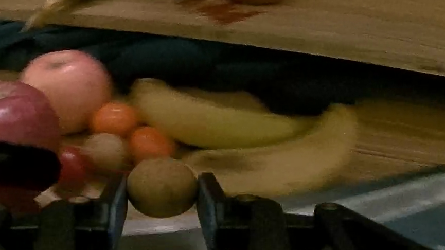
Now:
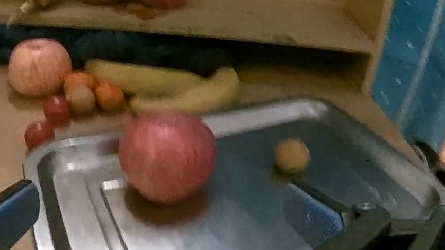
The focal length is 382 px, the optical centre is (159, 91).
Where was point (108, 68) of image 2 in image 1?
[160, 100]
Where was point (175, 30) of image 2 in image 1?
[267, 43]
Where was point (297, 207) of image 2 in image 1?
on the gripper
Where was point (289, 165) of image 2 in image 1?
out of view
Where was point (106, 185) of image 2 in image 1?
out of view
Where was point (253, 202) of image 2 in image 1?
out of view
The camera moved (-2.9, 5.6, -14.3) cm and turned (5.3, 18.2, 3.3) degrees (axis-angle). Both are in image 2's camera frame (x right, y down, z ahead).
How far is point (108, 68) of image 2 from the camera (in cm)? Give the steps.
In image 1: (160, 100)
Lens distortion: small
Corrected for the turn = (160, 100) rotated by (-5.3, -18.2, -3.3) degrees = (36, 141)
Disparity in y = 141 − 68 = 73 px
Pixels from centre = 141 − 91 = 50 px
Depth = (focal length × move down − pixels from centre × move ahead) ÷ disparity = (382 × 5.6 − 50 × (-14.3)) ÷ 73 = (2139.2 − (-715)) ÷ 73 = 2854.2 ÷ 73 = 39.1 cm
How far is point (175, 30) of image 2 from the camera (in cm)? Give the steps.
In image 1: (267, 43)
Lens distortion: small
Corrected for the turn = (267, 43) rotated by (-5.3, -18.2, -3.3) degrees = (141, 77)
Disparity in y = 77 − 30 = 47 px
Pixels from centre = 77 − 91 = -14 px
Depth = (focal length × move down − pixels from centre × move ahead) ÷ disparity = (382 × 5.6 − (-14) × (-14.3)) ÷ 47 = (2139.2 − 200.2) ÷ 47 = 1939 ÷ 47 = 41.3 cm
